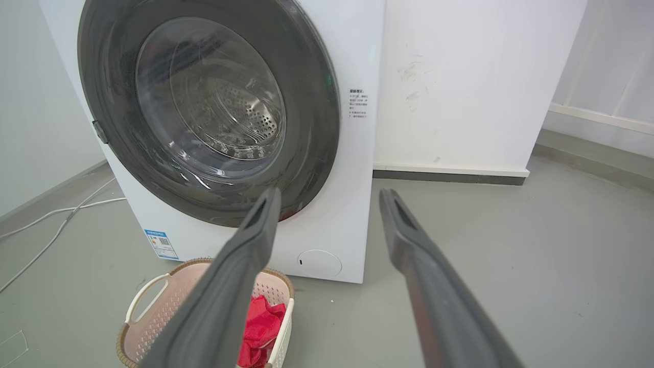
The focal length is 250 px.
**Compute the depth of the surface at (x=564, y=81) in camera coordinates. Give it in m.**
1.209m.

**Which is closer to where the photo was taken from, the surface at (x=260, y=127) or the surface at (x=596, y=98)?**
The surface at (x=260, y=127).

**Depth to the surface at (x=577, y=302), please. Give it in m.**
0.612m.

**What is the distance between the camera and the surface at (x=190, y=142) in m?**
0.569m.

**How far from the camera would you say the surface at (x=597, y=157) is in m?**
1.143m.

